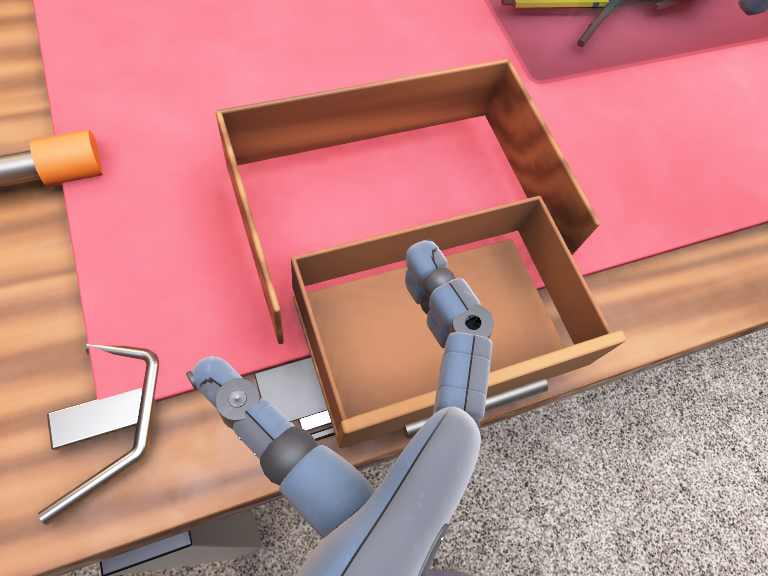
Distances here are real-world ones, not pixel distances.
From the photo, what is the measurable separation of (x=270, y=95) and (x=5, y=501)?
35.4 cm

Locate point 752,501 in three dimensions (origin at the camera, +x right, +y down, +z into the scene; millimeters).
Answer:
(755, 438, 1173)

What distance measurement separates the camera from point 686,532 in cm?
113.1

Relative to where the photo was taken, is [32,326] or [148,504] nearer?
[148,504]

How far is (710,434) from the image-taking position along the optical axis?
1222mm

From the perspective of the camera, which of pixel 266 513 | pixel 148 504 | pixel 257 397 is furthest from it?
pixel 266 513

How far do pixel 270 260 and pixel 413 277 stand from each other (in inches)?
7.88

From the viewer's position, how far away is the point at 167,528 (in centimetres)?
35.4

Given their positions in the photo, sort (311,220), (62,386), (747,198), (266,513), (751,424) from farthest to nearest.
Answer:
(751,424), (266,513), (747,198), (311,220), (62,386)

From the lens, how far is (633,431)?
120.4 centimetres

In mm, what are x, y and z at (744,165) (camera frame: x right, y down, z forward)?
(331, -112, 525)

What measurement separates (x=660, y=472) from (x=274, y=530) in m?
0.781

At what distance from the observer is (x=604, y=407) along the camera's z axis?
3.996ft

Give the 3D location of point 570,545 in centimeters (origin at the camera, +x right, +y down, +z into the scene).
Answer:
(35.6, 49.2, 109.4)

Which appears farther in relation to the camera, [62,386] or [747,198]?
[747,198]

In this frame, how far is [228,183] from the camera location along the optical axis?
45.0 centimetres

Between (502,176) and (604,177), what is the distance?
0.093 m

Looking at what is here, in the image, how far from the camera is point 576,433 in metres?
1.187

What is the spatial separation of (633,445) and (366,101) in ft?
3.442

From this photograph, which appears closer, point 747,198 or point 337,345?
point 337,345

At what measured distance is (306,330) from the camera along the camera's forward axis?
0.380m

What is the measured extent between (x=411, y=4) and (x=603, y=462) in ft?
3.198

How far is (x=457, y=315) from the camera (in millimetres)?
232
